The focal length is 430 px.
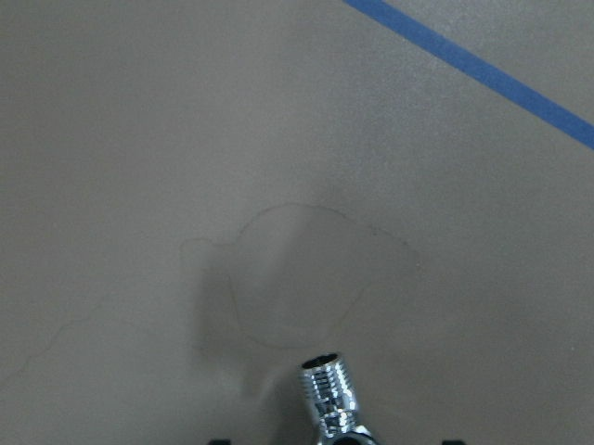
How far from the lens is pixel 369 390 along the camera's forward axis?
7.61 inches

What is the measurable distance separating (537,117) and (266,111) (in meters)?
0.128

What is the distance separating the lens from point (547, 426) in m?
0.193

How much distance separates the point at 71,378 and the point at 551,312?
221 millimetres

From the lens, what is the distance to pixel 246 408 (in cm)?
19.2

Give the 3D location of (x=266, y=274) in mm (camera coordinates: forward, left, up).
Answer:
(196, 14, -25)

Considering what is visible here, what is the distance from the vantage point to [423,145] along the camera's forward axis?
0.200m

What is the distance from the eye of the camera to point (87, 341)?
193mm

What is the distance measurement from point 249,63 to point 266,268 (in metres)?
0.097

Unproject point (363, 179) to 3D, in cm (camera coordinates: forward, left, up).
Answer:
(19.9, -3.1, 1.9)

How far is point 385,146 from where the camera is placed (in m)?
0.200

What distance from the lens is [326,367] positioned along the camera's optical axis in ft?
0.519

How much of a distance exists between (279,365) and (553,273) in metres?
0.133

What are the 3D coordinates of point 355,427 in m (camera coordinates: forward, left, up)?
(0.152, -0.021, -0.073)

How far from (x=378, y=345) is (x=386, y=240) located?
1.88 inches

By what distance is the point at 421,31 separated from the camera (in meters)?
0.203

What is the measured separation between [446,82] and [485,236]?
7.5 centimetres

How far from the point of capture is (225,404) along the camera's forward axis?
192mm
